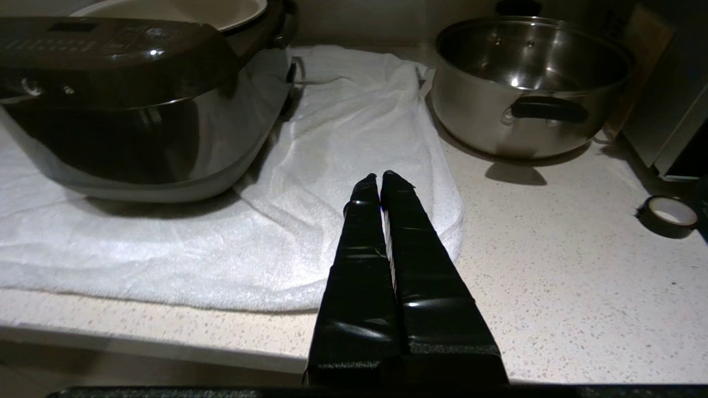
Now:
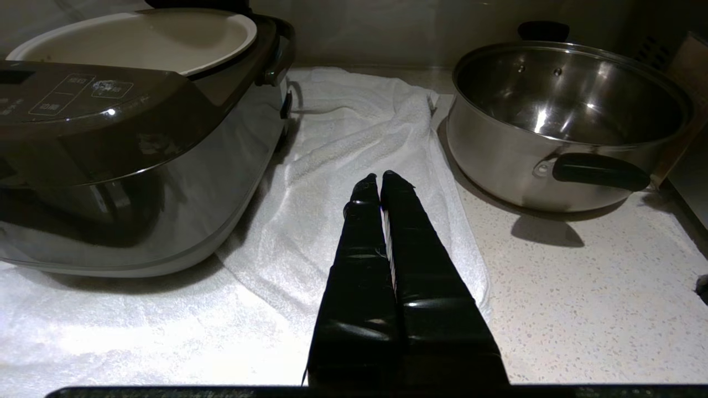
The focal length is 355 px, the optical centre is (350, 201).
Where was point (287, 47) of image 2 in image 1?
[291, 20]
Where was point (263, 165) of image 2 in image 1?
[271, 121]
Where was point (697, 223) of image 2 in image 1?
[643, 166]
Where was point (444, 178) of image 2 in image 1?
[429, 134]
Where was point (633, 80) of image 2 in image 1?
[592, 47]
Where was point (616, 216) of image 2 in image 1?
[577, 162]
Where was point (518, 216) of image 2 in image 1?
[492, 163]
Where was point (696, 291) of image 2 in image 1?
[635, 215]
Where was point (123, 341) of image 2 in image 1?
[160, 252]
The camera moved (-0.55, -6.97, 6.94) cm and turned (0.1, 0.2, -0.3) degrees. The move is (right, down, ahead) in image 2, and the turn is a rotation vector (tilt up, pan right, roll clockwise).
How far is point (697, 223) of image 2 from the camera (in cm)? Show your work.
Same point in image 1: (643, 166)
Lens distortion: too large to triangulate
Depth ≈ 40.0 cm
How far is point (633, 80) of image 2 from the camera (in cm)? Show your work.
Same point in image 1: (592, 47)
Lens distortion: small
Without the rotation = (592, 47) rotated by (-0.1, -0.2, 0.3) degrees = (591, 49)
Shift in x = 591 − 633 = -42 px
Pixels from centre = 591 − 350 = 241 px
Depth = (focal length × move right − pixels from centre × move ahead) / shift = (355 × (-0.55) − 241 × 6.94) / (-42) = (-195.25 − 1672.54) / (-42) = -1867.79 / (-42) = 44.5 cm
